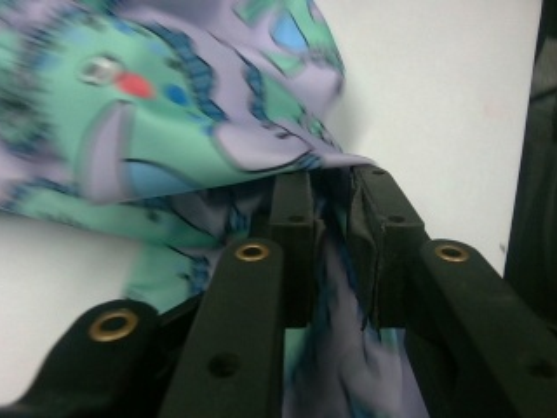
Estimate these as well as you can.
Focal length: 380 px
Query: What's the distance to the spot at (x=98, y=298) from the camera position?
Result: About 0.130 metres
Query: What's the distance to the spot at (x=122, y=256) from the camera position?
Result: About 0.131 metres
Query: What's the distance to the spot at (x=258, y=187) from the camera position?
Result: About 0.130 metres
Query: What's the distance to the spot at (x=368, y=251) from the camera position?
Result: About 0.085 metres
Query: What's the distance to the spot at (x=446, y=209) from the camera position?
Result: About 0.151 metres
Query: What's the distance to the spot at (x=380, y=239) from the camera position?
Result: About 0.081 metres
